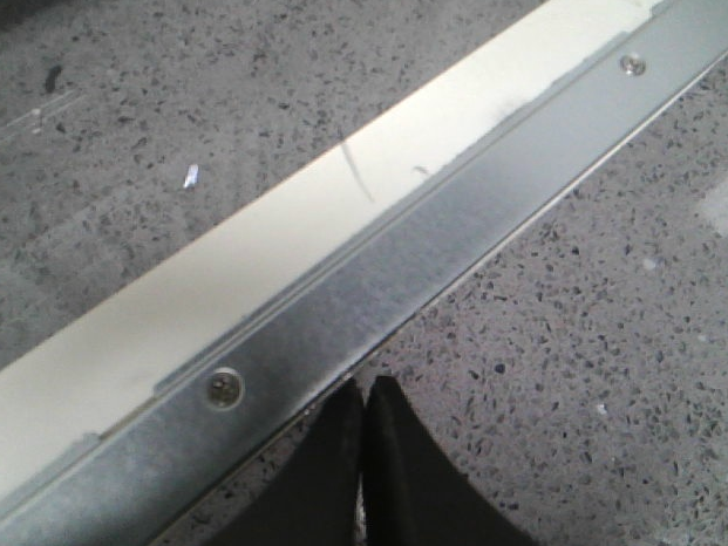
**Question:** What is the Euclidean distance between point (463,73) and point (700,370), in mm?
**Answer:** 111 mm.

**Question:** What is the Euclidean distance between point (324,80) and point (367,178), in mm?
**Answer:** 60 mm.

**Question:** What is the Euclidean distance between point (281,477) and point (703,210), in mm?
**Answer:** 172 mm.

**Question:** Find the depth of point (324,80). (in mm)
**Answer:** 182 mm.

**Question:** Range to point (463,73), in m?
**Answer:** 0.153 m.

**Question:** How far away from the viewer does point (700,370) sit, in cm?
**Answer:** 17.3 cm.

